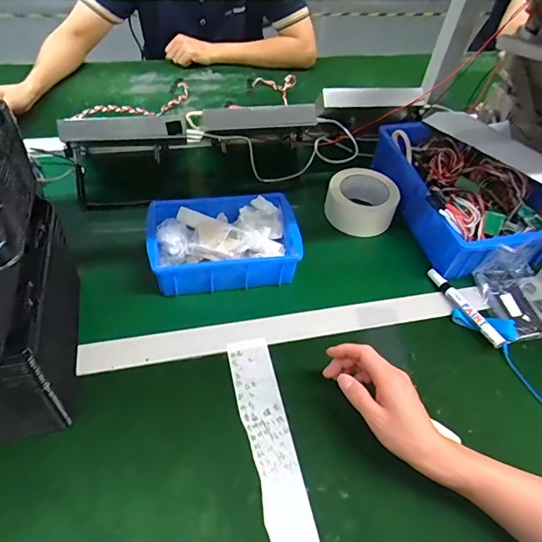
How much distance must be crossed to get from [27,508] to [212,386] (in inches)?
8.29

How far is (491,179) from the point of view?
26.76 inches

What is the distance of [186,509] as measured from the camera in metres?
0.43

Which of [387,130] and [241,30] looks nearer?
[387,130]

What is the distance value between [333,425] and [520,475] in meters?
0.18

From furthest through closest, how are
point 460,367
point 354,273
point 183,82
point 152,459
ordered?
point 183,82 > point 354,273 > point 460,367 > point 152,459

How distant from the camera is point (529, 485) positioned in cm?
41.3

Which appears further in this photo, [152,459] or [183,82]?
[183,82]

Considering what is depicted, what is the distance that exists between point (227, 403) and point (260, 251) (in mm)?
207

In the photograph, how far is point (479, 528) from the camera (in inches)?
17.06

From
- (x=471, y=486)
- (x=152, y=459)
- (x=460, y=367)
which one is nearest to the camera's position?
(x=471, y=486)

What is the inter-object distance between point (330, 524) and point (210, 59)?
37.74 inches

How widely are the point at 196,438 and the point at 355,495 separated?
0.18 metres

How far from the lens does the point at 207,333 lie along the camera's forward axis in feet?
1.84

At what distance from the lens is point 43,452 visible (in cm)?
44.8

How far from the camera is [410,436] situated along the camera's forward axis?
0.42m

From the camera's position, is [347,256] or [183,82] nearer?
[347,256]

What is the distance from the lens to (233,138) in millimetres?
760

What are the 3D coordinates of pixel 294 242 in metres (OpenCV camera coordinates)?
(0.033, -0.040, 0.605)

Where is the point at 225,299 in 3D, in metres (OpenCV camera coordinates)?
(-0.075, 0.048, 0.719)

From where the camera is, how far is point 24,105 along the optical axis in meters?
0.80

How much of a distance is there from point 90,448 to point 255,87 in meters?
0.79

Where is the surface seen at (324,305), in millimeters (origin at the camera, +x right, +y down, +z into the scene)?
(89, 57, 724)
